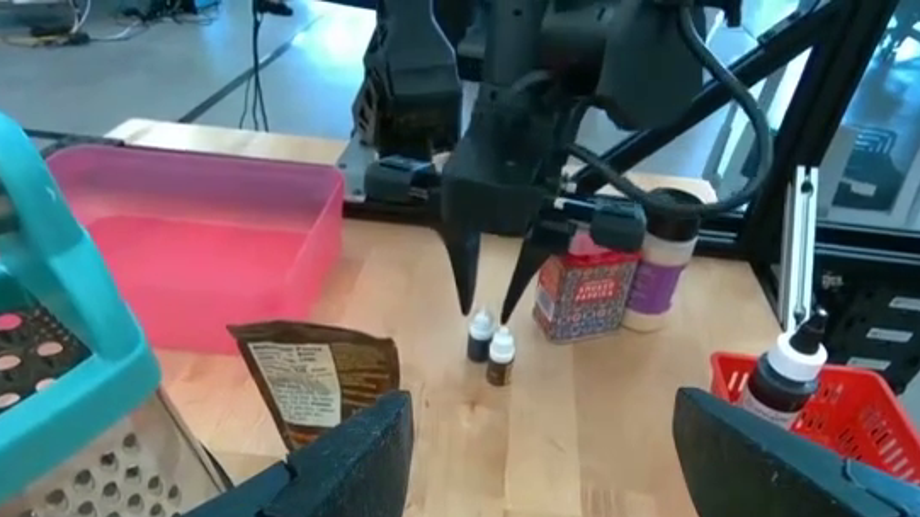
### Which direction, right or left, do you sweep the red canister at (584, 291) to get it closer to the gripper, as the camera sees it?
left

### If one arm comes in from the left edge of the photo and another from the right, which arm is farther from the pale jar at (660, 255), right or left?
left

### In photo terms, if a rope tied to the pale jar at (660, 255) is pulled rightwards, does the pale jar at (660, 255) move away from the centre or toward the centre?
away from the centre

